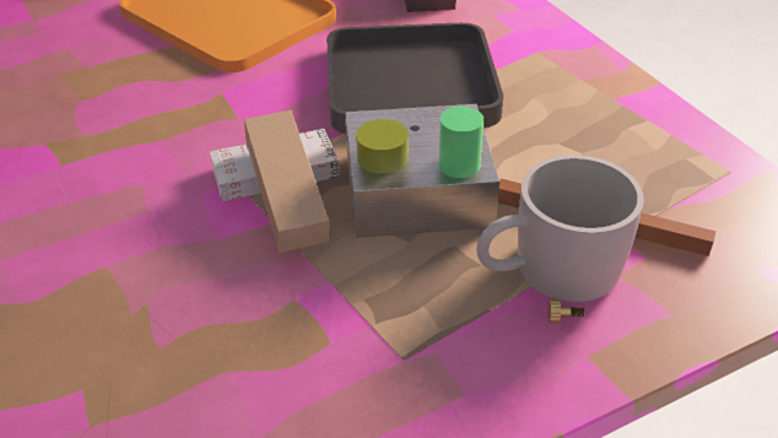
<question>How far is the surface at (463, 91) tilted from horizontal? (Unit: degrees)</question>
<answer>0°</answer>
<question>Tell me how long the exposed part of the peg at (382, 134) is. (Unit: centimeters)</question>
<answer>2.6 centimeters</answer>
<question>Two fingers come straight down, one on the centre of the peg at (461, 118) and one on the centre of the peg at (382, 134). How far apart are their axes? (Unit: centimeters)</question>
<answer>6.8 centimeters</answer>
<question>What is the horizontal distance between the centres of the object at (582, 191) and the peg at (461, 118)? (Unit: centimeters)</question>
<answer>11.6 centimeters</answer>
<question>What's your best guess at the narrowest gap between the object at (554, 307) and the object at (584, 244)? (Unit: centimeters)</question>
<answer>1.0 centimeters</answer>
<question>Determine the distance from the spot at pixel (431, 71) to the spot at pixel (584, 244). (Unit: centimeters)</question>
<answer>37.1 centimeters</answer>
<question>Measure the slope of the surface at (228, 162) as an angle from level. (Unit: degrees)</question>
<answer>0°</answer>
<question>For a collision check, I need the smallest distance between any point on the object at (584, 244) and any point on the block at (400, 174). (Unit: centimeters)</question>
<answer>2.8 centimeters</answer>
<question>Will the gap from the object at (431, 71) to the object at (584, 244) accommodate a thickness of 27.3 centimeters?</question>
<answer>nope</answer>
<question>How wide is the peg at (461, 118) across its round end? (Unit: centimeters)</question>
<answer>3.7 centimeters</answer>
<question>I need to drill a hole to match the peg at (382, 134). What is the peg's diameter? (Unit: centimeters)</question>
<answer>4.5 centimeters</answer>
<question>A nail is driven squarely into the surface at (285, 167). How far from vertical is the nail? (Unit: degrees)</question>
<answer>14°</answer>
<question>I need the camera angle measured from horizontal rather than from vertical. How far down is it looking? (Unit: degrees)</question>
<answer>42°</answer>
